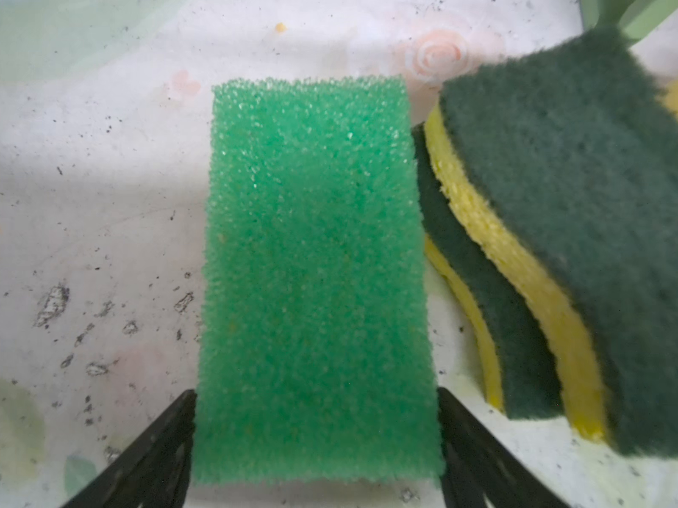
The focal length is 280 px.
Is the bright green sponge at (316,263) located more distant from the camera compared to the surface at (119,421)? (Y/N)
N
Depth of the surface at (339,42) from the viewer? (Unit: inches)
6.0 inches
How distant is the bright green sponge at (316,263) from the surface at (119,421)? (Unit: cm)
10.7 centimeters
